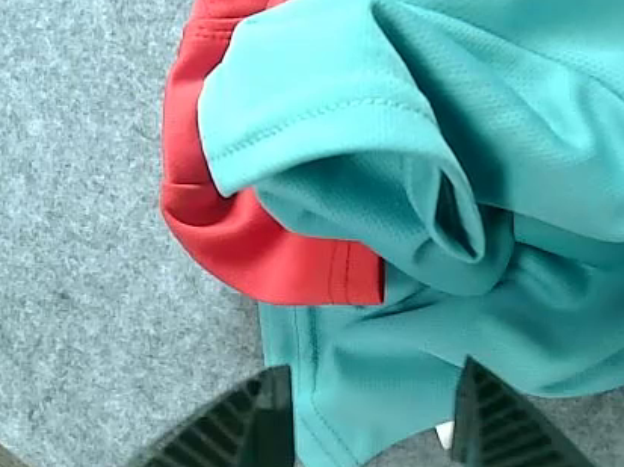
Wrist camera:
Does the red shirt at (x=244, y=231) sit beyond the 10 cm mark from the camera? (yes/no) Yes.
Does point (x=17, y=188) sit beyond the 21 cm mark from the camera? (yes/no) Yes.
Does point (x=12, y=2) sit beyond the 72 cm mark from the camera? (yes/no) No.
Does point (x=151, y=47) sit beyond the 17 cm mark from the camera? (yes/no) Yes.
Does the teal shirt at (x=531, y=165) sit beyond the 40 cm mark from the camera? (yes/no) No.
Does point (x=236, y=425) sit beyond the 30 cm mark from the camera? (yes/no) No.
